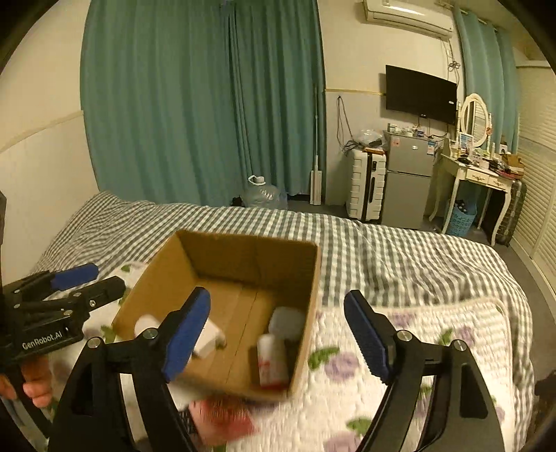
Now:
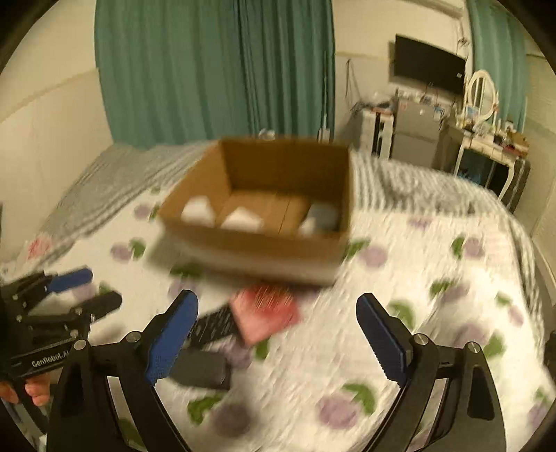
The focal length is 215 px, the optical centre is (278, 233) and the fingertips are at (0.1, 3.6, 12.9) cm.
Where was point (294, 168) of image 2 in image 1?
[258, 265]
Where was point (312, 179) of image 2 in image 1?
[278, 276]
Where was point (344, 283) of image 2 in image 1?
[304, 398]
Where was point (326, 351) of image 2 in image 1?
out of view
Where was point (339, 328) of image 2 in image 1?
[293, 441]
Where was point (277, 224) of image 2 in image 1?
[239, 330]
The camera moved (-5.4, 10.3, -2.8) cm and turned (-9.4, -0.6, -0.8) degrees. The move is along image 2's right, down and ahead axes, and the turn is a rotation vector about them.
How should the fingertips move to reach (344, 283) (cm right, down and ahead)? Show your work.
Match in image 1: (304, 398)
Lens distortion: too large to triangulate
Estimated depth ≈ 26.6 cm
Right of the camera ≈ 8.7 cm
Down from the camera ≈ 6.5 cm
Offset = (right, down, depth) - fingertips = (8.7, 6.5, 26.6) - (0.1, 3.6, 12.9) = (8.6, 2.9, 13.7) cm
Would closing now pinch that exact spot? no
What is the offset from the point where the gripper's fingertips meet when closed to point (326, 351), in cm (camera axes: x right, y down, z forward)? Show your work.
Match in image 1: out of view, so can't triangulate
Estimated depth ≈ 20.6 cm
Right of the camera ≈ 5.3 cm
Down from the camera ≈ 12.9 cm
Offset = (right, down, depth) - fingertips = (5.3, 12.9, 20.6) - (0.1, 3.6, 12.9) = (5.2, 9.3, 7.7) cm
Would closing now pinch that exact spot? no
